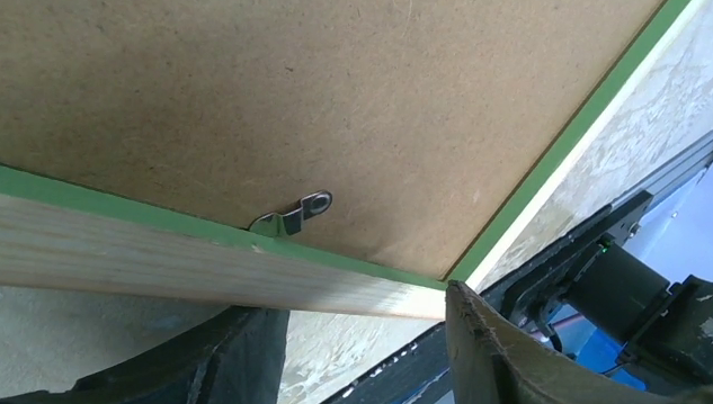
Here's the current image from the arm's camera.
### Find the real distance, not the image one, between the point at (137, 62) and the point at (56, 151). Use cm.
Looks like 1.8 cm.

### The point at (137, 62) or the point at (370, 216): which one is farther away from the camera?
I think the point at (370, 216).

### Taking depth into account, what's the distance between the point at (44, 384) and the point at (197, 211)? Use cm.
Straight line: 6.0 cm.

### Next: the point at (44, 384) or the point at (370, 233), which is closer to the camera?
The closer one is the point at (44, 384).

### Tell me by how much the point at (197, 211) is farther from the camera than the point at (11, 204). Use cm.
2.8 cm behind.

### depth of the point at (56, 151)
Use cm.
Estimated at 7.7 cm.

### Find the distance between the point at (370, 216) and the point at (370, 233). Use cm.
Best guess: 0.7 cm.

